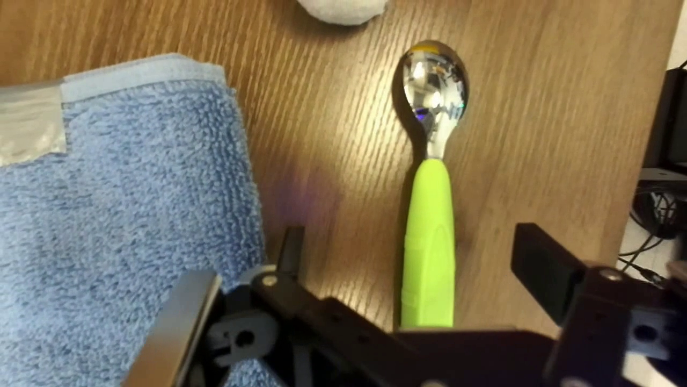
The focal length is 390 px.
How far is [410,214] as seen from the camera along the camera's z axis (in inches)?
7.40

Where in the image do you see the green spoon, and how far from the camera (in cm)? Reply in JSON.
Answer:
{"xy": [432, 185], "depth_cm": 18.5}

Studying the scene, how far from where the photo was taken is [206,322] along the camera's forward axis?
99 millimetres

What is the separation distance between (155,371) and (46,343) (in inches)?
3.93

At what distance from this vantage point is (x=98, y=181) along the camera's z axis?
157 millimetres

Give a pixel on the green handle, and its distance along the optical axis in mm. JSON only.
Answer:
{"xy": [429, 242], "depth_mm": 182}

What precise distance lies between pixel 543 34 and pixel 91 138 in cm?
21.1

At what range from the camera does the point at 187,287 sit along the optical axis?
10.8 cm

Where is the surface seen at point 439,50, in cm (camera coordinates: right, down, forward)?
(4.5, -6.8, 18.6)

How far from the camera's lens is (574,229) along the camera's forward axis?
202 mm

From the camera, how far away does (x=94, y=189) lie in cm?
15.7

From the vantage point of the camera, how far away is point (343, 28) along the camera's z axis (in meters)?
0.183

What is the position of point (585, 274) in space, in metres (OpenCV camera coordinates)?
(0.076, 0.025, 0.124)

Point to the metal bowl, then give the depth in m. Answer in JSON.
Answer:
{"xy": [435, 86], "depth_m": 0.186}

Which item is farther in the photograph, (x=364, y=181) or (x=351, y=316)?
(x=364, y=181)

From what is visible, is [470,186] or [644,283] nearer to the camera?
[644,283]

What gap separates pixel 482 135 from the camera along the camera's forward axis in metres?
0.194

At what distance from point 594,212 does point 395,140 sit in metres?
0.111

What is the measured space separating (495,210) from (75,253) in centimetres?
18.6

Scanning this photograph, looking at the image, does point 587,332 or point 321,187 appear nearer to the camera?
point 587,332
